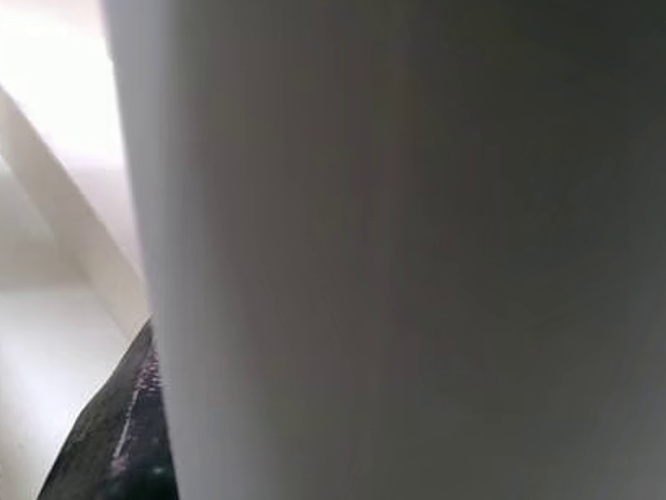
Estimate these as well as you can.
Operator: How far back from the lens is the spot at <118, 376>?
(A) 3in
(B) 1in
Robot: A
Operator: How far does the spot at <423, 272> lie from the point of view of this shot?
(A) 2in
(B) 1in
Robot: A
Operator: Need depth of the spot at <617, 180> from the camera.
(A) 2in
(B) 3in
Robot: A
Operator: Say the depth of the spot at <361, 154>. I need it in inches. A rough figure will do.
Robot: 2in
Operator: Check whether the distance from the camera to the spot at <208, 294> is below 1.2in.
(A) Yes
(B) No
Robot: B
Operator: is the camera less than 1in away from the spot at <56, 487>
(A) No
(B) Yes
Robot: A
